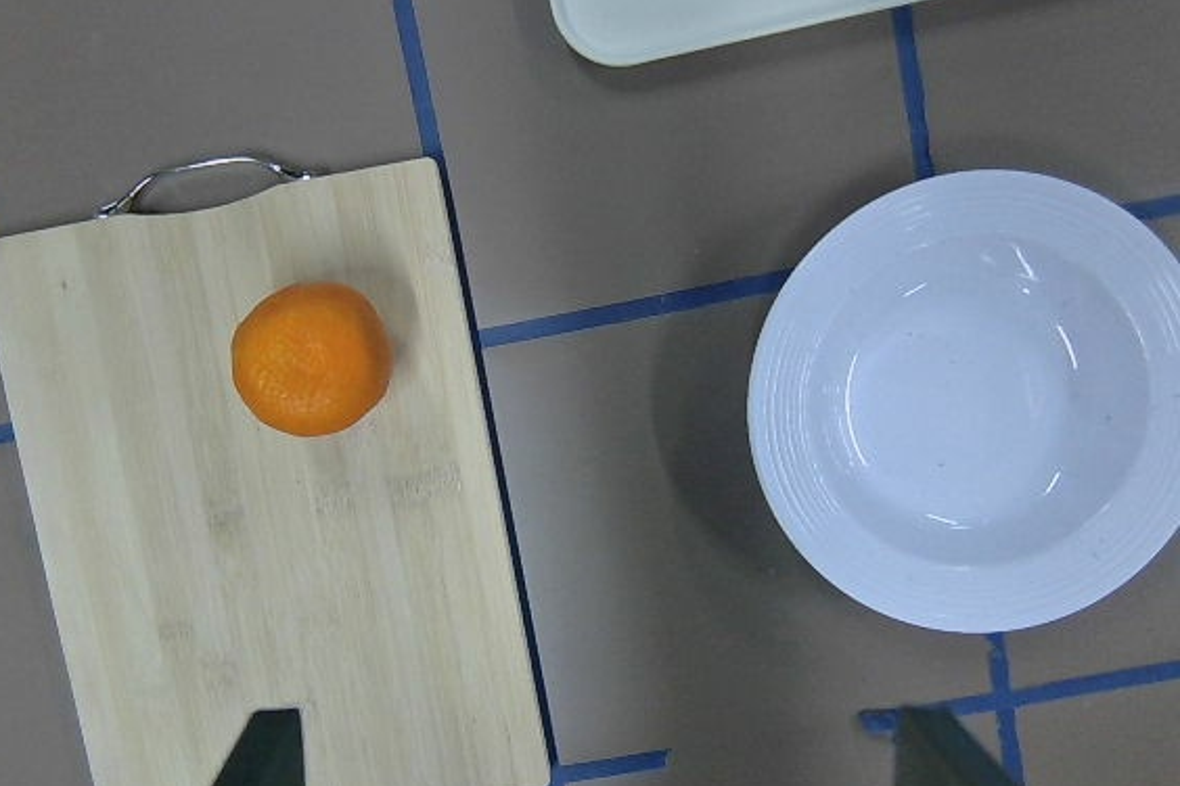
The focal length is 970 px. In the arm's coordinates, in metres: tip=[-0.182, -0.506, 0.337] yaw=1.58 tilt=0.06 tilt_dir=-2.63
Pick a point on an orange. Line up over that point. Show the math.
Orange: at (312, 360)
Where the gripper would land: (566, 456)
Offset right in the picture ≈ -0.110 m
Offset up in the picture ≈ 0.055 m
Picture right, in the arm's axes = (cos(yaw), sin(yaw)) = (cos(1.58), sin(1.58)) = (-0.009, 1.000)
Picture up, in the arm's axes = (-sin(yaw), cos(yaw)) = (-1.000, -0.009)
Move = offset right · picture right + offset up · picture up = -0.110 · (-0.009, 1.000) + 0.055 · (-1.000, -0.009) = (-0.054, -0.110) m
New position = tip + move = (-0.182, -0.506) + (-0.054, -0.110) = (-0.236, -0.616) m
Distance to move = √((-0.054)² + (-0.110)²) = 0.123 m
Lined up before moving (within 0.02 m)? 0.123 ≥ 0.02, so no
